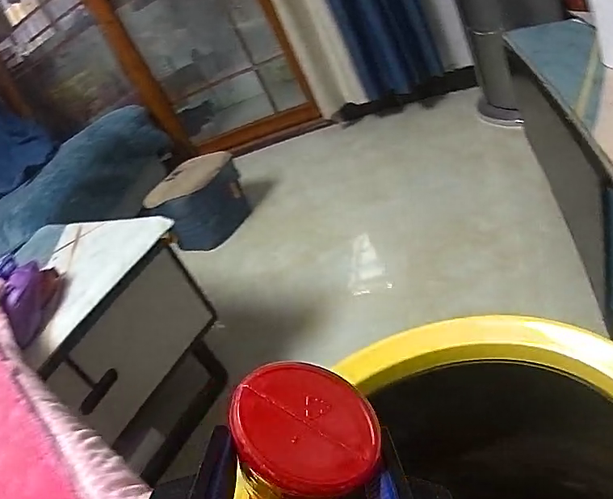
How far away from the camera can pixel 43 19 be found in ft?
7.309

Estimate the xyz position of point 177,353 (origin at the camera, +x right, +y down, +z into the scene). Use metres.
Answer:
(-0.270, 0.213, 0.992)

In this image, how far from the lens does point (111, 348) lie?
0.859 metres

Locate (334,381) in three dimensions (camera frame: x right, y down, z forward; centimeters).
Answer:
(0.6, 2.9, 10.9)

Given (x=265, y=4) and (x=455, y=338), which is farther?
(x=265, y=4)

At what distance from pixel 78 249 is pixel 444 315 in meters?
0.821

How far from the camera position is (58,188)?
5.614ft

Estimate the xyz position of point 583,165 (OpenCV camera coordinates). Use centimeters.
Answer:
(38.5, -12.9, 61.2)

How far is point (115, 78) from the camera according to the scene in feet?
7.881

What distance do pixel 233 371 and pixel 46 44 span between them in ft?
7.412

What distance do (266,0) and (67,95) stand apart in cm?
128.2

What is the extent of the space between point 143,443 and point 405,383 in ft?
2.634

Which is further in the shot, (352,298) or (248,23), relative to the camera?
(248,23)

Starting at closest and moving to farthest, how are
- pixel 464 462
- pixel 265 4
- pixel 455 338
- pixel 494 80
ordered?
pixel 455 338 < pixel 464 462 < pixel 494 80 < pixel 265 4

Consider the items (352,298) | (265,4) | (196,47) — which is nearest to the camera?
(352,298)

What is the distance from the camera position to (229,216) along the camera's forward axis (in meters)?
1.725

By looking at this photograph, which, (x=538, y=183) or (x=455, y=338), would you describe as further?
(x=538, y=183)

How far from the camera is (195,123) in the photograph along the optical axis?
8.503 ft

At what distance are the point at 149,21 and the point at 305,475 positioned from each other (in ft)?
8.492

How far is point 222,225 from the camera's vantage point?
170.0cm

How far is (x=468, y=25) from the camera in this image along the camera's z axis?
59.58 inches

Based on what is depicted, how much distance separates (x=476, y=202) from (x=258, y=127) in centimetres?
136.1

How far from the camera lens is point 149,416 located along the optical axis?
956 mm
